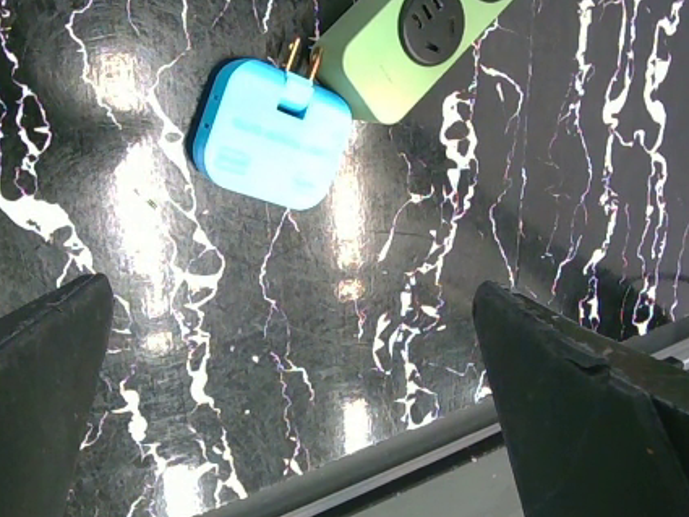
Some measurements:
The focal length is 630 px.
How far away does point (659,498) sit from the point where this was shot? Use a full sentence. -> The scene depth at point (659,498) is 8 cm.
What's the distance to point (184,177) from the camera position? Use a full sentence. -> Point (184,177) is at a depth of 27 cm.
Roughly how far is point (318,81) from point (119,15) in the actual scene? Use a full sentence. -> The Euclidean distance from point (318,81) to point (119,15) measures 9 cm.
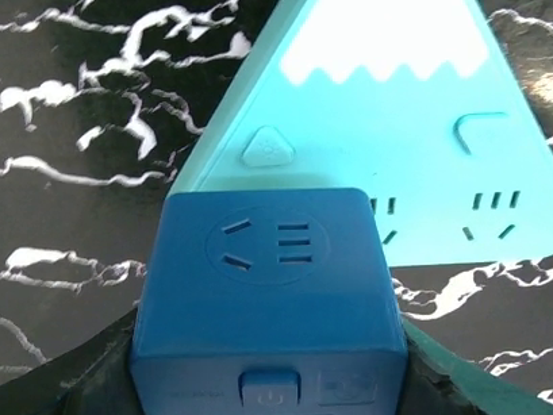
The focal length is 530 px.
How far away does point (430,306) sit from the point where this was shot? Use a full sentence. -> The scene depth at point (430,306) is 24 cm.
What's the distance to point (275,281) from the camera position? Use a full sentence. -> Point (275,281) is at a depth of 12 cm.
Roughly how far is point (384,335) from point (43,276) in the actual scene? Use a full sentence. -> The Euclidean distance from point (384,335) to point (43,276) measures 18 cm.
